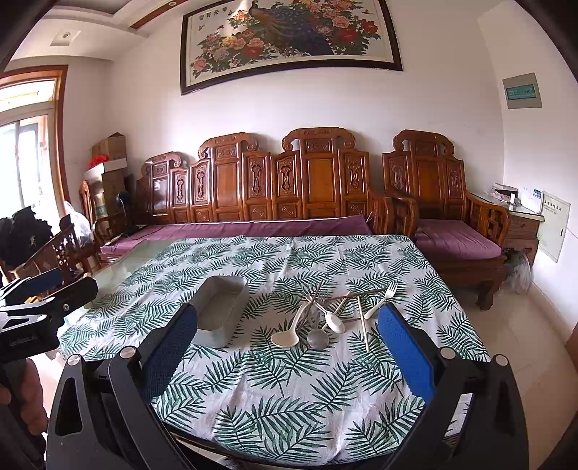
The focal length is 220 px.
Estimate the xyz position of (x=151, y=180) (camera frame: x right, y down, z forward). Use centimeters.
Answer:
(-128.8, -59.7, 176.4)

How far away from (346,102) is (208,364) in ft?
5.511

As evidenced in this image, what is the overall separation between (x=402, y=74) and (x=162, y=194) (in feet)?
7.391

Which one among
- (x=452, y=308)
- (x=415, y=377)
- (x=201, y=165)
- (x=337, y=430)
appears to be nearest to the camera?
(x=415, y=377)

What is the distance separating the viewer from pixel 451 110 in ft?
3.770

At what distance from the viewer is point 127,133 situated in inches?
65.76

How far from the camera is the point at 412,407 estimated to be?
244 mm

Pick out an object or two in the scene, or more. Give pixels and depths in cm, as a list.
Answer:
- wooden armchair (448,224): 120.5 cm

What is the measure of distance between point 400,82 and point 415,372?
6.052 ft

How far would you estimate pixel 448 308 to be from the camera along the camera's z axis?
438 mm

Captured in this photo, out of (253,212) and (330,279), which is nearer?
(330,279)

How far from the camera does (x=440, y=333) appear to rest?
37.7 cm

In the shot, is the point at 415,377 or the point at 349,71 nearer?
the point at 415,377

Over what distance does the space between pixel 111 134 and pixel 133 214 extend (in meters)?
1.047

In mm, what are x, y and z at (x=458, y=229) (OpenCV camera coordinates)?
(1100, -97, 1123)

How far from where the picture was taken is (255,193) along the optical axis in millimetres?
1599

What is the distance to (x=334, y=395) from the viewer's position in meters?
0.302

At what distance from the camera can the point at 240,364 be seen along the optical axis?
37.8 centimetres
